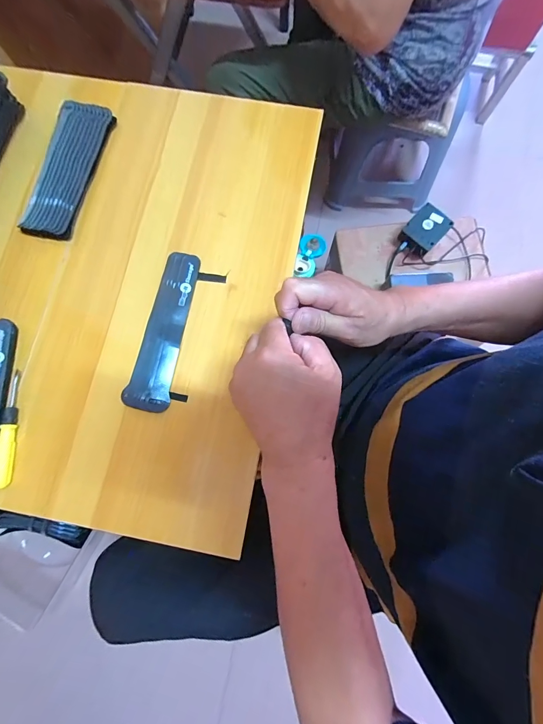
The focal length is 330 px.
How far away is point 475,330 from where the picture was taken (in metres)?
0.349

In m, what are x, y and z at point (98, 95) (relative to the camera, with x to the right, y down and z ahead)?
(-0.250, -0.387, 0.475)

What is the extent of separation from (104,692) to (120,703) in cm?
5.6

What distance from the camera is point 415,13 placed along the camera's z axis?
0.493m

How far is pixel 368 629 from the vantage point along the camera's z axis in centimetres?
23.6

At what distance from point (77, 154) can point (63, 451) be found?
1.287ft

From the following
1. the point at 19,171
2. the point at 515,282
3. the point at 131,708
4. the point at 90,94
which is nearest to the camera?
the point at 515,282

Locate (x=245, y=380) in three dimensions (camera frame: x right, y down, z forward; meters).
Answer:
(-0.020, 0.014, 0.255)

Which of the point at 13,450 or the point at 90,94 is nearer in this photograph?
the point at 13,450

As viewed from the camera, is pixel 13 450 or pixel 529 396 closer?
pixel 529 396

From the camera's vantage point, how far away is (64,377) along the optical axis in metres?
0.388

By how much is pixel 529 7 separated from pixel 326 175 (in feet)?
1.841

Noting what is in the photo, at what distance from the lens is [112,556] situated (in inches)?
15.52

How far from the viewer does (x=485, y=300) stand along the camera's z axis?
1.060ft

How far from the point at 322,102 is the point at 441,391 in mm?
610

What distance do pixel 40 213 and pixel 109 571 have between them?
1.482 feet

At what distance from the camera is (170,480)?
358mm

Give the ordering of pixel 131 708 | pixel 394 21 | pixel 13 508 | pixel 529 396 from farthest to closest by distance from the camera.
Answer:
pixel 131 708, pixel 394 21, pixel 13 508, pixel 529 396

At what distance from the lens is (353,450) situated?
1.366ft

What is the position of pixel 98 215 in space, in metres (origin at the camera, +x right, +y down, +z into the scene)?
(-0.237, -0.201, 0.449)

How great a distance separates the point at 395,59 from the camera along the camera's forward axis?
1.796ft

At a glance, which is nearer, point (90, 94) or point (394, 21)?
point (394, 21)

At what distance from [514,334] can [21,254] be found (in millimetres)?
700
